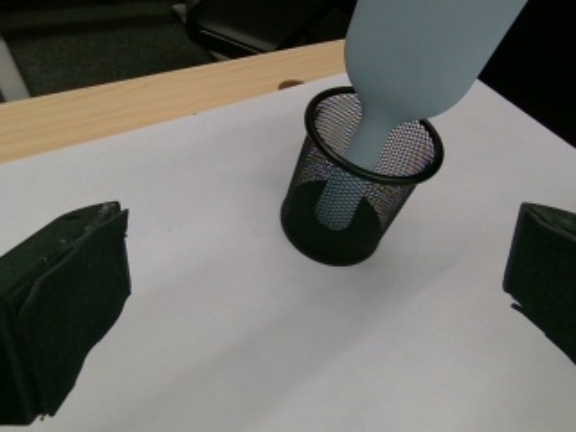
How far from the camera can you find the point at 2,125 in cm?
34.0

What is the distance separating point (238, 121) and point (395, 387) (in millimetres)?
264

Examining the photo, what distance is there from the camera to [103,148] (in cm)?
31.9

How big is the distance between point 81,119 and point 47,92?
1.128m

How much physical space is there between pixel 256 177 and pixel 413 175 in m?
0.148

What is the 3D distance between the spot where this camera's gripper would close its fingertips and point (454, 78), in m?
0.129

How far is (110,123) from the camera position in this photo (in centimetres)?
36.8

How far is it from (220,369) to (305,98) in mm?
294

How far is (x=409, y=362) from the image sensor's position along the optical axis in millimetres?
257

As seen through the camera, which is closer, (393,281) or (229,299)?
(229,299)

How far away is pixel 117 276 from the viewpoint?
0.264 feet

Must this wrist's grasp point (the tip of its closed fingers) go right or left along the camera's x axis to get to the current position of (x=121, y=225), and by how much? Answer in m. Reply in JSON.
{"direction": "left", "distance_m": 0.045}

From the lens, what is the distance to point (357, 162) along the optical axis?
261 mm

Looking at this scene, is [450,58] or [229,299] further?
[229,299]

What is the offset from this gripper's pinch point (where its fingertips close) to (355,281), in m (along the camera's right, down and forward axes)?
(0.039, 0.047, 0.177)

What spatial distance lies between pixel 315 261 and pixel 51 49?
155.5 cm

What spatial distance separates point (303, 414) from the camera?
224mm

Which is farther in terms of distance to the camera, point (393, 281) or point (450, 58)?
point (393, 281)

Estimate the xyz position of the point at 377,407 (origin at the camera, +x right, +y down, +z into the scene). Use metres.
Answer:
(0.054, 0.116, 0.235)

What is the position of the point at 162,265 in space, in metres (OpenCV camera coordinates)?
(-0.085, 0.034, 0.265)

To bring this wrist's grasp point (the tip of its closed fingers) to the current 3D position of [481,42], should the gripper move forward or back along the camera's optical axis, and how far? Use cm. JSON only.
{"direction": "forward", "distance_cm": 6.6}

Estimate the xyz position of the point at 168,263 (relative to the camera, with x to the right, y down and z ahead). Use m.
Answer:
(-0.081, 0.032, 0.267)

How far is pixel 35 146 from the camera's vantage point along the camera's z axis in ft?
1.090

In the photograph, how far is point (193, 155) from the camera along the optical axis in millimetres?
335

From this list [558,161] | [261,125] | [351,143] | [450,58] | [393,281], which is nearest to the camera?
[450,58]

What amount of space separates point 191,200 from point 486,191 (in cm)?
28.6

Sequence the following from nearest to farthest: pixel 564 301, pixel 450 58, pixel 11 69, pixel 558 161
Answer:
pixel 564 301 → pixel 450 58 → pixel 558 161 → pixel 11 69
